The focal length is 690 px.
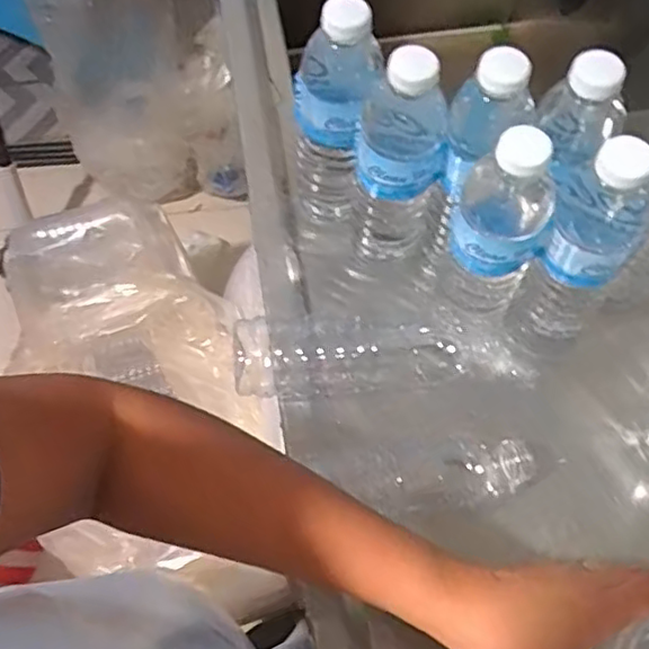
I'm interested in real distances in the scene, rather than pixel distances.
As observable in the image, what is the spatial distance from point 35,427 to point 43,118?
1.64 m

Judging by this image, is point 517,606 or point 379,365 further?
point 379,365

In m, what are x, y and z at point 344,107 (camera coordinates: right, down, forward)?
(0.014, -0.156, 0.499)

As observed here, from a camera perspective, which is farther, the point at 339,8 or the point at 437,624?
the point at 339,8

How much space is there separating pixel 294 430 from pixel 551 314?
230mm

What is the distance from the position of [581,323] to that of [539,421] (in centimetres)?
9.4

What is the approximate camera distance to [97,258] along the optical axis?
1.12m

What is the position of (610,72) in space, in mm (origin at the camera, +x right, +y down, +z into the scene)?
(176, -156, 429)

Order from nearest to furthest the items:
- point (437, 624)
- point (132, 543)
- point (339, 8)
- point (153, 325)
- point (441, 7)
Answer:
1. point (437, 624)
2. point (339, 8)
3. point (132, 543)
4. point (153, 325)
5. point (441, 7)

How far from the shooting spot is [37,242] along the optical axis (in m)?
1.11

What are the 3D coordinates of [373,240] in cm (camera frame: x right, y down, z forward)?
(4.1, -7.1, 58.6)

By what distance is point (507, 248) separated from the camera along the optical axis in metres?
0.46

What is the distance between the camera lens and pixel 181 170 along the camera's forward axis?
5.223 feet

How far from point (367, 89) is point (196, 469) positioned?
28.2 cm

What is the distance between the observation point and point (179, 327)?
1.09 meters

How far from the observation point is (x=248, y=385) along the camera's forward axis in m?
0.52

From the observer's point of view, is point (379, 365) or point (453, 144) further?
point (379, 365)

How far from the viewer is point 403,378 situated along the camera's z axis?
1.825 feet

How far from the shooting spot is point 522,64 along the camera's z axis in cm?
43.4

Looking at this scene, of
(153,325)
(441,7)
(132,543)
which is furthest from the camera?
(441,7)

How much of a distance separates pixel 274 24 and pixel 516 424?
0.51m

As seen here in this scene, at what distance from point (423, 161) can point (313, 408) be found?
204mm

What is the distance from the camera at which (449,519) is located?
1.633ft
